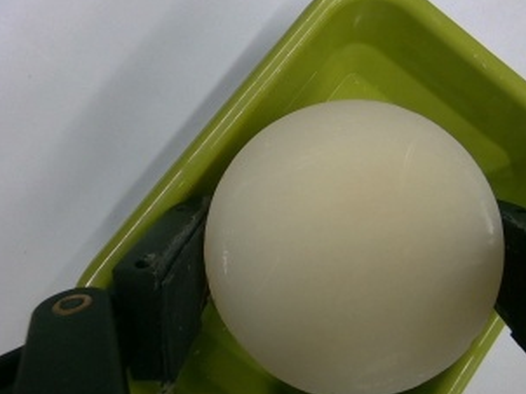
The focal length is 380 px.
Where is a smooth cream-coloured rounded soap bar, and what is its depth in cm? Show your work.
Pixel: (354, 248)
Edges: (206, 250), (502, 250)
Span in pixels = 502 - 206 = 296 px
True span: about 6.1 cm
Depth = focal length * true span / span in pixels = 380 * 6.1 / 296 = 7.8 cm
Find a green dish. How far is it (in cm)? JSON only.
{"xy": [371, 46], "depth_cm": 12.1}
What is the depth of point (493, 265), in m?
0.078
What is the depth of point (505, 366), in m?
0.134
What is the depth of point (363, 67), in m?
0.126
